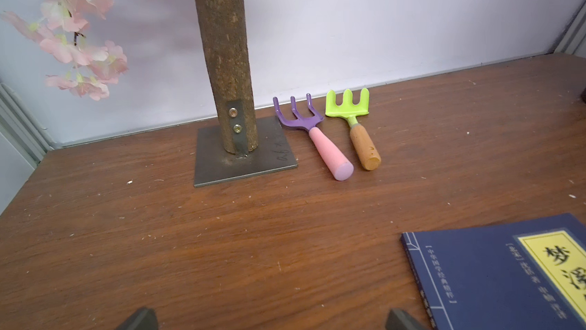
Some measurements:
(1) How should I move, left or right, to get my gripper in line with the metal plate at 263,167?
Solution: left
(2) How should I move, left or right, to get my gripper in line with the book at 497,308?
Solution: right
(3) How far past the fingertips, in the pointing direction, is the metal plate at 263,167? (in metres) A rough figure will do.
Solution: 0.23
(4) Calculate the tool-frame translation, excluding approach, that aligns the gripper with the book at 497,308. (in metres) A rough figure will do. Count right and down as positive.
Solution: (0.18, 0.08)
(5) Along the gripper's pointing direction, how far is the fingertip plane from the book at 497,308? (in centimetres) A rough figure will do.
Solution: 5
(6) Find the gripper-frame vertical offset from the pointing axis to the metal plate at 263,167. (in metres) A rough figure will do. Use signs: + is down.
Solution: 0.05
